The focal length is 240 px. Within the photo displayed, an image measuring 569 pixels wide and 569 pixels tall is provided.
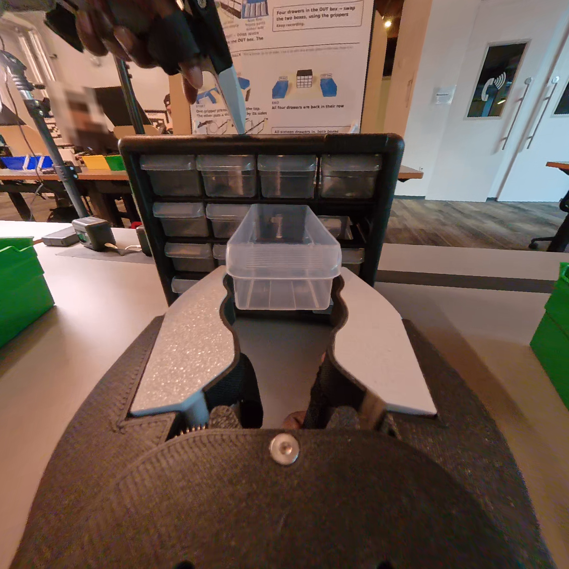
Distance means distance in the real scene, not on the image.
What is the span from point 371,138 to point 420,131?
4.633m

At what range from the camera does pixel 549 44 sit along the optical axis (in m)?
3.027

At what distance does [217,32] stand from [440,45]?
15.796ft

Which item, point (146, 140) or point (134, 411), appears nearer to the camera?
point (134, 411)

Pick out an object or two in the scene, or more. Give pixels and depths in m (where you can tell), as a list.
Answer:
- stand pole (46, 138): 0.622 m
- clear empty drawer (283, 265)
- black cabinet (261, 144): 0.216 m
- instruction poster (308, 61): 0.354 m

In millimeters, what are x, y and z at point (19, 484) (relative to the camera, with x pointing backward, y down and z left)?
(-171, 143, 190)

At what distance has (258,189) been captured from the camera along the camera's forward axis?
0.809ft

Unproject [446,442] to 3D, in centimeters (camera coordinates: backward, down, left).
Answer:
(-5.5, 3.6, -3.7)

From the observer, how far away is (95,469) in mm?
50

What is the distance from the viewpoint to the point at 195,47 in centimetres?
17.4

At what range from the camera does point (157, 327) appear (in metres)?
0.085

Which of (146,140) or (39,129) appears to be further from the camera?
(39,129)

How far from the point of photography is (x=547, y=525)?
15.1 centimetres

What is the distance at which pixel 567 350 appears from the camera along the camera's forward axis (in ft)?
0.734

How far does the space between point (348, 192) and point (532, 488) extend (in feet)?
0.886

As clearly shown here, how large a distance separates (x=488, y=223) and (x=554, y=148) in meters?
1.936

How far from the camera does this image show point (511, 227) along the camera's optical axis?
9.414ft

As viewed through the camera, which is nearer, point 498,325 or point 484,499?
point 484,499
